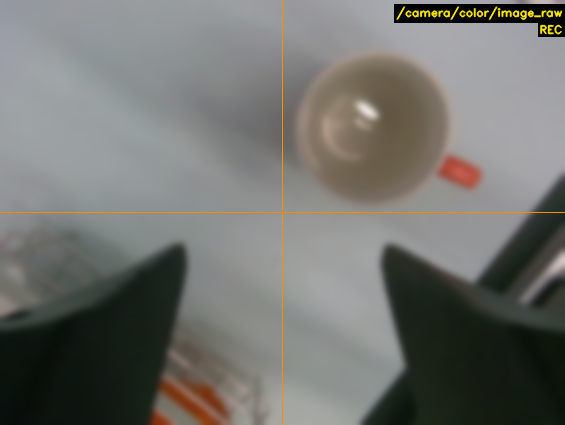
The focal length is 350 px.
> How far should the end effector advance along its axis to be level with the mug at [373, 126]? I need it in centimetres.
14.6 centimeters
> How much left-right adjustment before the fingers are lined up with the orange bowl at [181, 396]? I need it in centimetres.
left 8.4 centimeters
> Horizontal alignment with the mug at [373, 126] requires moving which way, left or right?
right
